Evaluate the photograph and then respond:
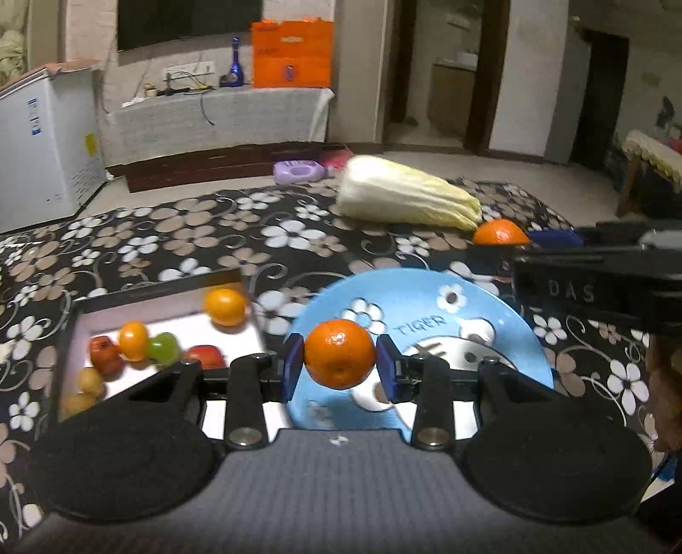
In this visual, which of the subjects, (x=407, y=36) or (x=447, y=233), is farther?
(x=407, y=36)

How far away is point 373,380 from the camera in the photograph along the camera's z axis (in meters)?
0.23

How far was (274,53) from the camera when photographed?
1336 millimetres

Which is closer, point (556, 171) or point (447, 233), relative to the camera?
point (447, 233)

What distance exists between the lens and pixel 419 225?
0.44 metres

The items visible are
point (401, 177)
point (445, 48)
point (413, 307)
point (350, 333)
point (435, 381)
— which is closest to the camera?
point (435, 381)

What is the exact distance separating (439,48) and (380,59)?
1645 millimetres

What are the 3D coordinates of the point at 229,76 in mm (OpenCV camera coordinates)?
(-658, -1131, 1552)

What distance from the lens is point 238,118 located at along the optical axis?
1482 mm

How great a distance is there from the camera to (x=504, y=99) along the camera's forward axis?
2.17 metres

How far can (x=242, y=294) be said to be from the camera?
271 mm

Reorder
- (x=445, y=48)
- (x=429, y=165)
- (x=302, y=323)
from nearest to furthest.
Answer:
1. (x=302, y=323)
2. (x=429, y=165)
3. (x=445, y=48)

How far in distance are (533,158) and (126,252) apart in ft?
10.96

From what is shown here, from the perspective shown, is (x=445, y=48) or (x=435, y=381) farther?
(x=445, y=48)

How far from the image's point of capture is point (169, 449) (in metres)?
0.05

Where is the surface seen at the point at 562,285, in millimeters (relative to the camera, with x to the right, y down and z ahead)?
(79, 6, 93)

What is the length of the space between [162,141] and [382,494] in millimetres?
1843

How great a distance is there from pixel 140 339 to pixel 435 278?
0.881 feet

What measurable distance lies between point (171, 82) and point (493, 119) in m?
2.48

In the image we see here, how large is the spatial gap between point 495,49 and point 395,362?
2843 mm

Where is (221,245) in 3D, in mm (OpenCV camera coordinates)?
(-148, -28, 377)

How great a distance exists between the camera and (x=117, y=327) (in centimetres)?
24.7

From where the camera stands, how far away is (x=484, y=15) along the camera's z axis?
6.018 ft
